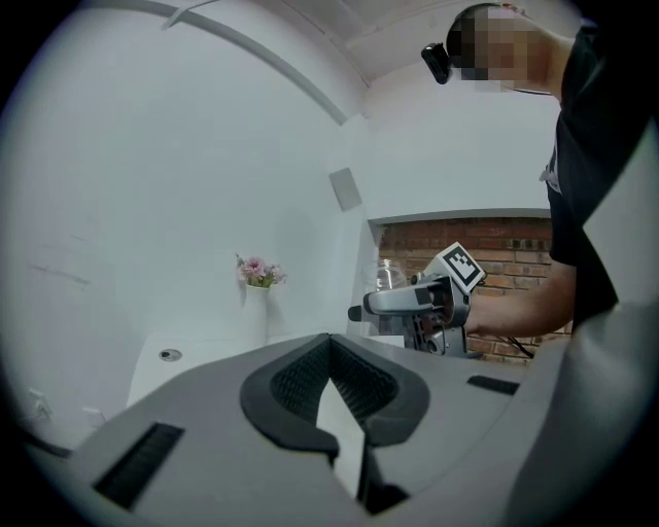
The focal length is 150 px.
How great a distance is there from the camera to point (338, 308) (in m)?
0.810

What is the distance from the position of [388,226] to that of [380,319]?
0.870 m

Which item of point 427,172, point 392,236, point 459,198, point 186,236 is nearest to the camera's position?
point 186,236

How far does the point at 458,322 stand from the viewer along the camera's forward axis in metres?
0.149

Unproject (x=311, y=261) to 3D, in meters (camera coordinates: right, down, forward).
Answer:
(-0.093, 0.005, 0.769)

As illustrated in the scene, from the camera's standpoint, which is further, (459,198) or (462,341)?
(459,198)

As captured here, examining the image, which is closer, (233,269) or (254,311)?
(254,311)

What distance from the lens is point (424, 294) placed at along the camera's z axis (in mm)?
159

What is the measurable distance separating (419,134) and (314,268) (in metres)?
1.017

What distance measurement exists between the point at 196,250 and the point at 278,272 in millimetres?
287

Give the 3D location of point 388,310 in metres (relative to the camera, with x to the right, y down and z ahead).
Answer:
(0.059, 0.050, 0.148)

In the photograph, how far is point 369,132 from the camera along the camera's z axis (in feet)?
2.925

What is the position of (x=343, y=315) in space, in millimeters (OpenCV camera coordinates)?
(69, 287, 787)

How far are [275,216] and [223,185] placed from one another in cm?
23.3

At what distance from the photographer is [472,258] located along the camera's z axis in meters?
0.188

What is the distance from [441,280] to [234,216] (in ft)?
2.020

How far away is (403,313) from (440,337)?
0.238 feet

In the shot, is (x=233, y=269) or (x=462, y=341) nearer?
(x=462, y=341)

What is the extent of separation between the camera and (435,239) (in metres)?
0.731

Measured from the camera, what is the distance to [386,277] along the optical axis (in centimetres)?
19.1

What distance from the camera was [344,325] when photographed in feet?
2.536

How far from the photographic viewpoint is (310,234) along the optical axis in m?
0.759

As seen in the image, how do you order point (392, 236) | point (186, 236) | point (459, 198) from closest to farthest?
point (186, 236), point (459, 198), point (392, 236)
